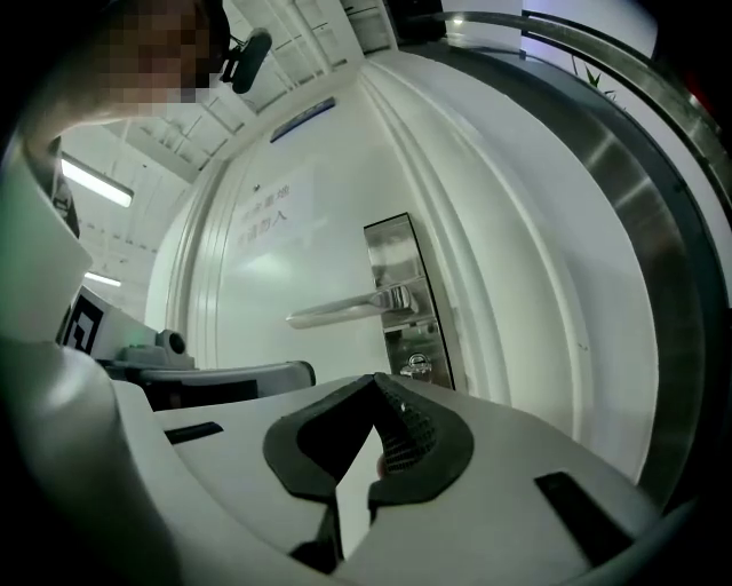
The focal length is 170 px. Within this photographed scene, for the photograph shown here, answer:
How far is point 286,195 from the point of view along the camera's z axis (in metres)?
0.347

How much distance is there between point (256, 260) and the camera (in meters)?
0.332

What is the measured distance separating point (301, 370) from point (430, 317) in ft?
0.472

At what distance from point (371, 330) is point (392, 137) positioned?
32.2 centimetres

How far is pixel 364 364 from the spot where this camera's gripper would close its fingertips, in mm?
114

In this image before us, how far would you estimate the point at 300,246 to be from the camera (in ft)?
0.964

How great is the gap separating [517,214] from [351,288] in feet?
0.714

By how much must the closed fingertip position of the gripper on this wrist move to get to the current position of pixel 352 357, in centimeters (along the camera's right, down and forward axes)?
(-1.5, 3.5, 11.4)

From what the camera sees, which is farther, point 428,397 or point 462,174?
point 462,174

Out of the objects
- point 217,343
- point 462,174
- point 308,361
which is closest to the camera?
point 462,174

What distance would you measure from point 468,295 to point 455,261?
38mm

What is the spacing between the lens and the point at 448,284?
191 millimetres

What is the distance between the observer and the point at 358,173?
287 millimetres

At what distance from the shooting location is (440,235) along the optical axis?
0.591ft

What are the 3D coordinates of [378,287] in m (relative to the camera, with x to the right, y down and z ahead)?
(0.011, -0.005, 0.221)

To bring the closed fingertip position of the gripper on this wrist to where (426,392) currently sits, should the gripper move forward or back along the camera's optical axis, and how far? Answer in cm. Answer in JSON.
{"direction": "back", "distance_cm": 2.7}

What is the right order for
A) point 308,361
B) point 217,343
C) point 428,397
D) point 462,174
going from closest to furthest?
point 428,397 < point 462,174 < point 308,361 < point 217,343

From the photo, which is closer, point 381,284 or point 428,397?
point 428,397

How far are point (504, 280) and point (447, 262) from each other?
60mm

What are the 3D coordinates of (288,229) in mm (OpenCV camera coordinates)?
(-161, -124, 315)

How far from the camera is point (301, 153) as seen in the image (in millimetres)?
378

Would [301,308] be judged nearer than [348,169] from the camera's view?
Yes

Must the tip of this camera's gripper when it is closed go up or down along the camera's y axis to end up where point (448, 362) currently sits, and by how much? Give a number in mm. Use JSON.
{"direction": "down", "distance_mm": 25}

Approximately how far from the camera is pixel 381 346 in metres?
0.210

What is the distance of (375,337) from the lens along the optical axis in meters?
0.215

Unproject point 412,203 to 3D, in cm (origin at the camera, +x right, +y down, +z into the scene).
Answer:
(6.3, -12.9, 23.3)

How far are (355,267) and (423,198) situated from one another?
131 millimetres
